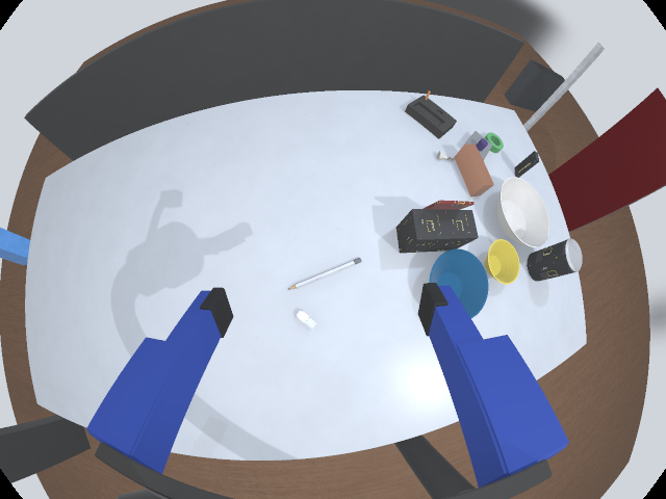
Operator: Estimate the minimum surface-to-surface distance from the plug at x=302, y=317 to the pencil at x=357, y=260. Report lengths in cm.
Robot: 3.4 cm
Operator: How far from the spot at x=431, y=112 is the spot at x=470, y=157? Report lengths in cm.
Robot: 15.4 cm
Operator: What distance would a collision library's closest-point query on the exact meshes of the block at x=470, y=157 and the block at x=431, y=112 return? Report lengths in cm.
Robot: 5.4 cm
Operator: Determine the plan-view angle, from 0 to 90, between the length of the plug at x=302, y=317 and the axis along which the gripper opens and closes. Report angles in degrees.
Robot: 39°
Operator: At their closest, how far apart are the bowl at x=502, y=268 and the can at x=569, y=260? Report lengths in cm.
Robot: 6.3 cm
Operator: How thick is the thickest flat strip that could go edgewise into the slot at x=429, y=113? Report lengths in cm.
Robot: 3.0 cm
